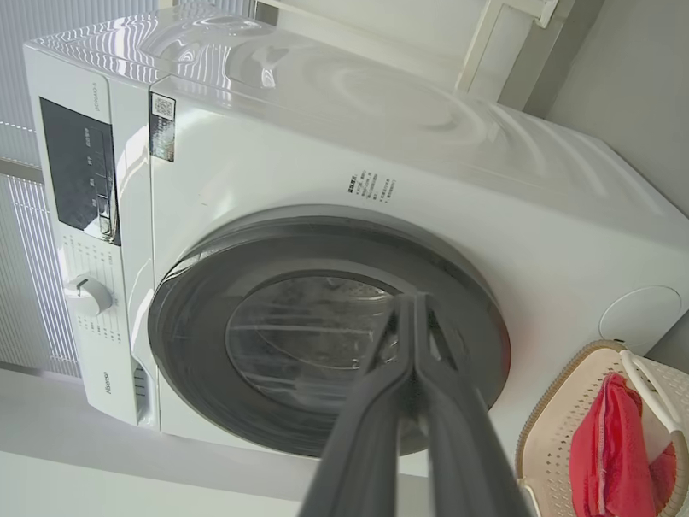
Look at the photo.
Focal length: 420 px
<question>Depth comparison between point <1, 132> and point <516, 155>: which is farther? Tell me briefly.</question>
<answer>It's point <1, 132>.</answer>
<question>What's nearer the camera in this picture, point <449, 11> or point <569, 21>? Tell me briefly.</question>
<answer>Pretty sure it's point <569, 21>.</answer>
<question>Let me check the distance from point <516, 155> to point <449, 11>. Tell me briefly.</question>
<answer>They're about 90.4 cm apart.</answer>
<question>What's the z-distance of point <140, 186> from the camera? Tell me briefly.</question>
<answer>It's about 49.5 cm away.</answer>
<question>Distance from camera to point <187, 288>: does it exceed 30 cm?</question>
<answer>Yes.</answer>
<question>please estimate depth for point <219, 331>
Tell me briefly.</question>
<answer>Looks like 56.8 cm.</answer>
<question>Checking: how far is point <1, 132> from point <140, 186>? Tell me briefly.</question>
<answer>~151.8 cm</answer>
